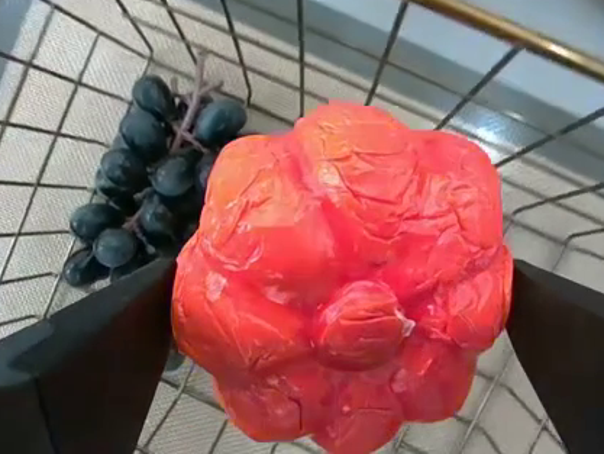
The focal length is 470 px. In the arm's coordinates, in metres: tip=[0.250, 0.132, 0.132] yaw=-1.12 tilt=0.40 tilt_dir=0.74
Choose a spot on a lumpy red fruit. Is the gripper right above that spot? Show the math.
Lumpy red fruit: at (346, 273)
Going straight down, the gripper lands at: (341, 279)
Gap right in the picture ≈ 0.001 m
Gap up in the picture ≈ 0.005 m
Picture right, in the arm's axes = (cos(yaw), sin(yaw)) = (cos(-1.12), sin(-1.12)) = (0.436, -0.900)
Picture up, in the arm's axes = (-sin(yaw), cos(yaw)) = (0.900, 0.436)
Move = gap right × picture right + gap up × picture up = 0.001 × (0.436, -0.900) + 0.005 × (0.900, 0.436) = (0.005, 0.001) m
Target = tip + move = (0.250, 0.132) + (0.005, 0.001) = (0.255, 0.133) m
Length of the move = √(0.005² + 0.001²) = 0.005 m
Lined up (within 0.02 m)? 0.005 < 0.02, so yes
